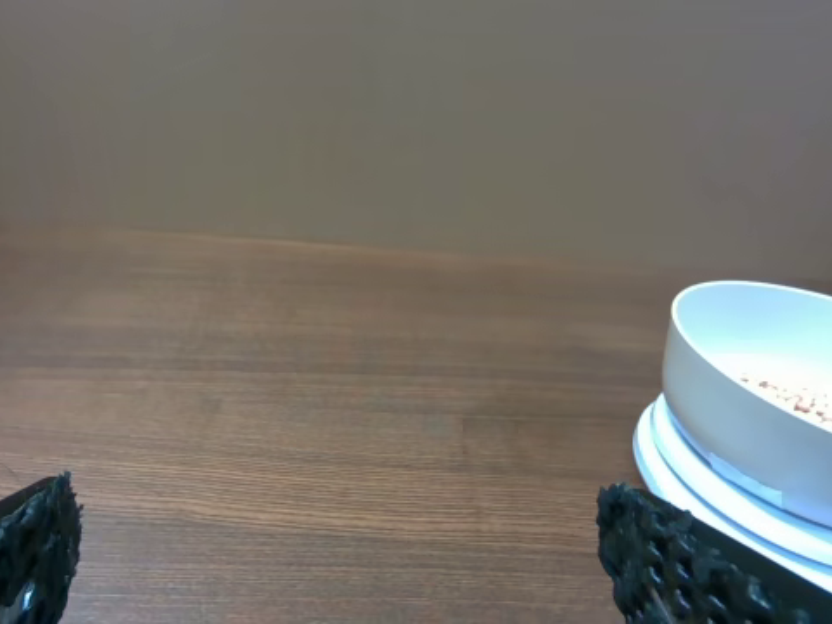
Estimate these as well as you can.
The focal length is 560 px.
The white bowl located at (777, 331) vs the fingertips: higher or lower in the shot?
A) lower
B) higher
B
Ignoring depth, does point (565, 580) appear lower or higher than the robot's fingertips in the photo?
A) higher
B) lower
B
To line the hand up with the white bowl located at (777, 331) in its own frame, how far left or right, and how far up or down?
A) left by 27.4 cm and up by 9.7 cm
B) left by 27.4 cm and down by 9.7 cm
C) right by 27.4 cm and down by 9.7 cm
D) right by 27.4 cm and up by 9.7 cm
C
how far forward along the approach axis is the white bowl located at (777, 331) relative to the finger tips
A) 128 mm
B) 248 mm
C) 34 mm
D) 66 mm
B
